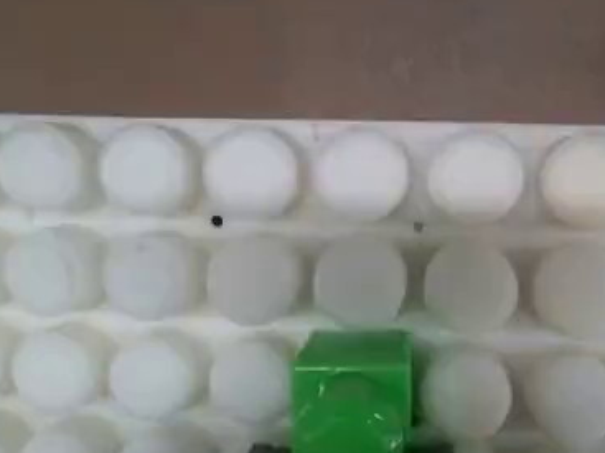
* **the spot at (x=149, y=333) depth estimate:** 0.20 m
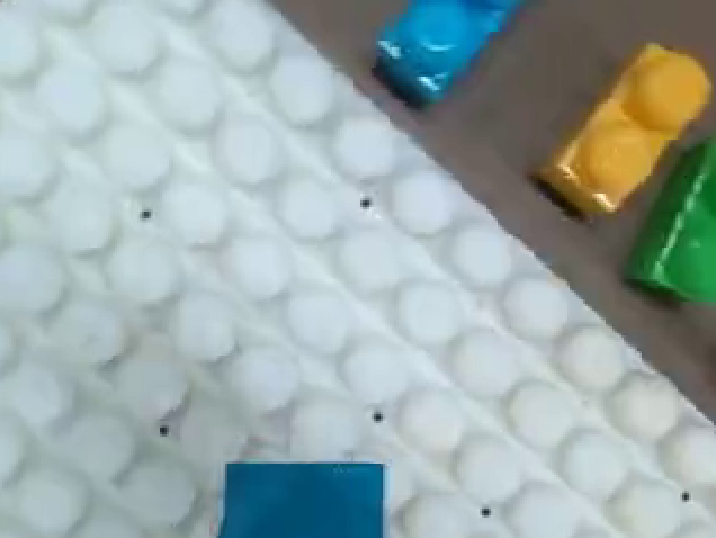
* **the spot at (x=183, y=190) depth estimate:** 0.34 m
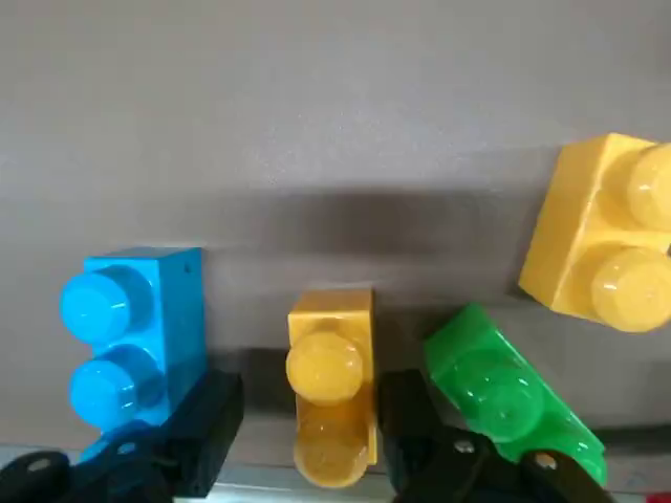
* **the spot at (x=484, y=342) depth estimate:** 0.14 m
